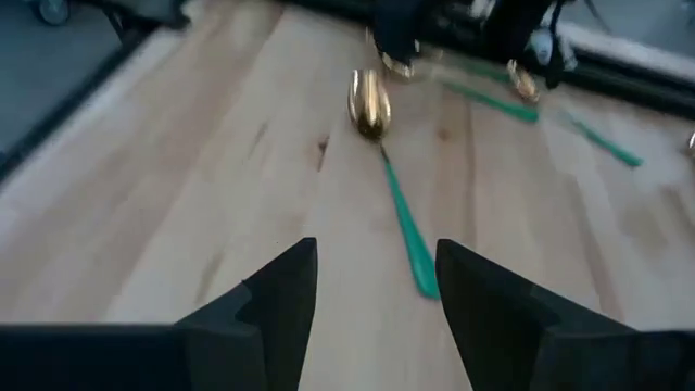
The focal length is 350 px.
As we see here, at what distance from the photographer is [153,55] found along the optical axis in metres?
0.319

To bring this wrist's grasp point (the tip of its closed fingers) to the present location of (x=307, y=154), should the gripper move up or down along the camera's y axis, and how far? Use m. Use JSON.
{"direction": "up", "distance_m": 0.050}

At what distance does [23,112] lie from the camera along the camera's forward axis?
0.835 ft

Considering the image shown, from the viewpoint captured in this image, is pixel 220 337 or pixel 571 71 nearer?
pixel 220 337

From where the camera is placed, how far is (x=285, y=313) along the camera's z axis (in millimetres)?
68

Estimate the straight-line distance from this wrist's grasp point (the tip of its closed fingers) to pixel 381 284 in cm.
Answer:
12.9

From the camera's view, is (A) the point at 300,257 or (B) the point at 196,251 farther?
(B) the point at 196,251

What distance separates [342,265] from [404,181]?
3.67 inches

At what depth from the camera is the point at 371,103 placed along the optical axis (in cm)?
30.7

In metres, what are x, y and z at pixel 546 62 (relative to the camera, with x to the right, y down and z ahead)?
(0.237, -0.155, 0.414)

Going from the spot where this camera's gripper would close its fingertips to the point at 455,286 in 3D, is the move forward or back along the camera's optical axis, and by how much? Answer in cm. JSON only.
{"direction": "back", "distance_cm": 1.8}

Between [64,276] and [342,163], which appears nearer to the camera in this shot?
[64,276]

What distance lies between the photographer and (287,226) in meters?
0.242

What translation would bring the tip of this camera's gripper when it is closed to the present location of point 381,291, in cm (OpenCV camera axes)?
(1.3, 4.4, 11.8)

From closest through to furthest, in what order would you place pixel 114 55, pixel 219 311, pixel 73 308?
pixel 219 311 < pixel 73 308 < pixel 114 55

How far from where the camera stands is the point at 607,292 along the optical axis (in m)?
0.262

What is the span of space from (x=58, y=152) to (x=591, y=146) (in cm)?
47.4

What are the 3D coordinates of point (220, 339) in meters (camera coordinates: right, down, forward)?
(-0.015, 0.017, 0.042)

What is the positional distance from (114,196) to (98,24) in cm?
20.7

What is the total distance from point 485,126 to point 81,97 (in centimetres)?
35.5

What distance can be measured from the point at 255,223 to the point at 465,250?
171mm

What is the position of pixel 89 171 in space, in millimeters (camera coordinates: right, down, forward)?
(-173, -15, 237)

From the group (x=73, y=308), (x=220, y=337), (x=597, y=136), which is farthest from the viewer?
(x=597, y=136)

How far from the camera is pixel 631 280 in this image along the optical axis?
0.273 metres

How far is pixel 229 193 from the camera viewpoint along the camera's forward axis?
0.248 m

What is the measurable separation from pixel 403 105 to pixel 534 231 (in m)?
0.163

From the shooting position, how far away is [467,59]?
1.386ft
